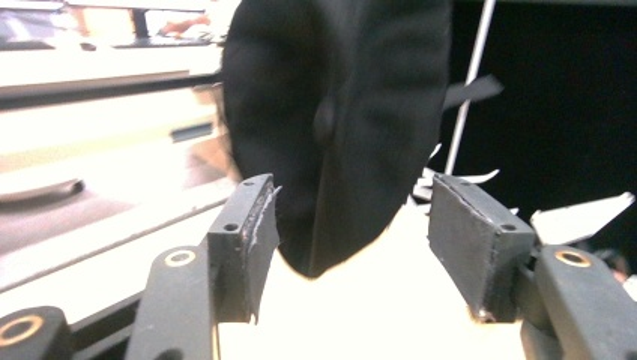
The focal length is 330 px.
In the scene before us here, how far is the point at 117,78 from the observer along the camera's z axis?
1164 mm

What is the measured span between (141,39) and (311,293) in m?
1.65

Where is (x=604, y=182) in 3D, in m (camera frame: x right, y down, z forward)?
(0.878, 0.006, 0.993)

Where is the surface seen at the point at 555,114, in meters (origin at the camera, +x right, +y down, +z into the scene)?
(0.737, -0.205, 1.009)

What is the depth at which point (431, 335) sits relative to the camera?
405 millimetres

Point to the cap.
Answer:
[338, 113]

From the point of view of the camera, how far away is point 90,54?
4.258 feet

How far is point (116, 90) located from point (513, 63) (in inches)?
48.96

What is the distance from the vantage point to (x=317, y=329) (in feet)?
1.33

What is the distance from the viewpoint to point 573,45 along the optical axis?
92.5cm

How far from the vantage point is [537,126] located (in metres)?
1.04

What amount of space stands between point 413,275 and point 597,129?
34.70 inches

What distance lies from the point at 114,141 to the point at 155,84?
0.41 metres

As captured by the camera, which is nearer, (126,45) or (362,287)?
(362,287)

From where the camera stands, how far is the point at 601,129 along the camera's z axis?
37.74 inches

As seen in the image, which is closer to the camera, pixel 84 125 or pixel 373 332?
pixel 373 332

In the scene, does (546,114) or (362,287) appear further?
(546,114)

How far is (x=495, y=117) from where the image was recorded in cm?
109.5
